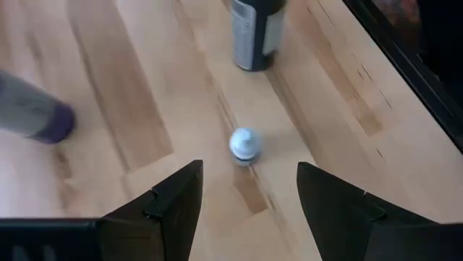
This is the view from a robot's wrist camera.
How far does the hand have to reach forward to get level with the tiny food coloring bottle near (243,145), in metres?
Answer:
0.020 metres or so.
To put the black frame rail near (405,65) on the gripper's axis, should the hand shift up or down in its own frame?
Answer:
Shift up.
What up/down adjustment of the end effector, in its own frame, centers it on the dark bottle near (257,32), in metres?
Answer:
Shift 0.064 metres up.
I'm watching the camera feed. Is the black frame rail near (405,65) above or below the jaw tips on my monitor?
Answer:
In the photo, the black frame rail near (405,65) is above the jaw tips.
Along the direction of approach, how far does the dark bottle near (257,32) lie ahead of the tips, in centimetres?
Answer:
Close to 5.9 centimetres.
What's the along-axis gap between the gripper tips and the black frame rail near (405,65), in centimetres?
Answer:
Approximately 9.3 centimetres.
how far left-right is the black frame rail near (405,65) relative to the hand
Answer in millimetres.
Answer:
Just about 125 millimetres to the right.
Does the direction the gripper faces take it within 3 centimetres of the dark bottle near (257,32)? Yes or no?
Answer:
no
